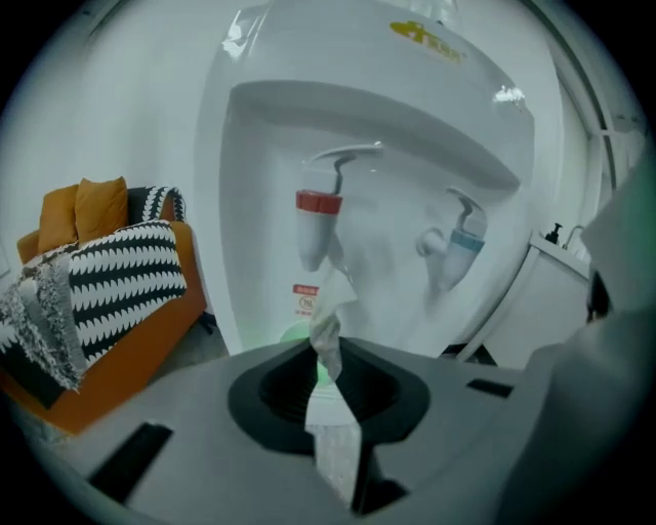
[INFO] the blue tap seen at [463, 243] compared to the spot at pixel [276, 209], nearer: the blue tap seen at [463, 243]
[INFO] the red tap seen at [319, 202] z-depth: 73 mm
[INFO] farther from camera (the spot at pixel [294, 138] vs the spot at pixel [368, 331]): the spot at pixel [368, 331]
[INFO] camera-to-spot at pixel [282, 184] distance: 113 mm
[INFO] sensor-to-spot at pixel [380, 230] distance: 134 mm
